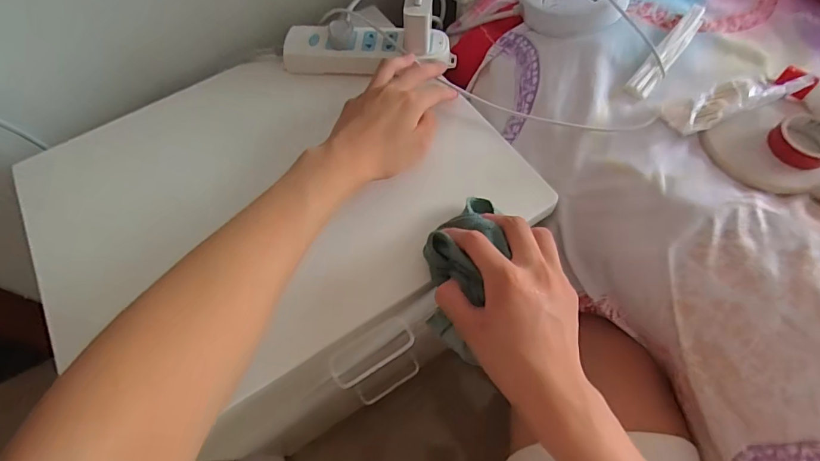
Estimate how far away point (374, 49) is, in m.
0.48
